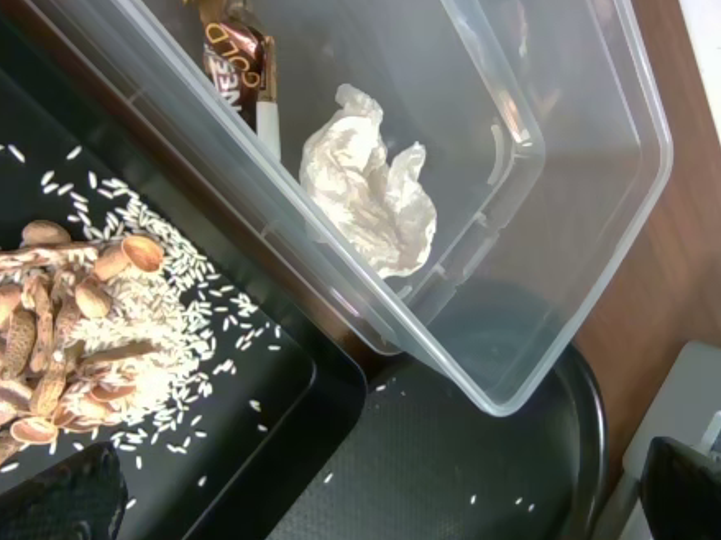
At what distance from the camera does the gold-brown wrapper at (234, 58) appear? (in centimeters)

roughly 22.1 cm

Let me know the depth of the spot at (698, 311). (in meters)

roughly 0.581 m

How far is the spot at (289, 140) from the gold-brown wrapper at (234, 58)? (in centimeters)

roughly 6.0 cm

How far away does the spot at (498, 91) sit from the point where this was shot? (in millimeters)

roughly 340 mm

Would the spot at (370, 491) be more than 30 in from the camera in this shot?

no

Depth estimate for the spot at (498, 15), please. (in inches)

roughly 12.2 in

